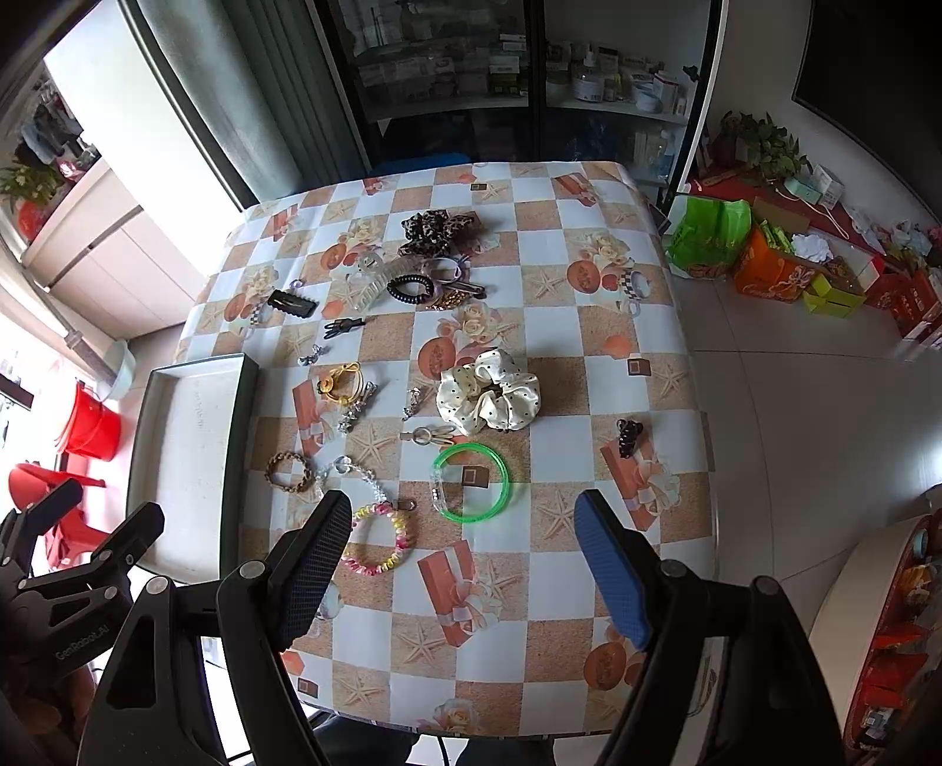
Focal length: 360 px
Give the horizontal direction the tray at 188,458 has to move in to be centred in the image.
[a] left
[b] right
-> [b] right
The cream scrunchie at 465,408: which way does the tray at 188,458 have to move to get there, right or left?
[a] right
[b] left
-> [a] right
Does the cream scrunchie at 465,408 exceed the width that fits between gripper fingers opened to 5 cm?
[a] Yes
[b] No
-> [a] Yes
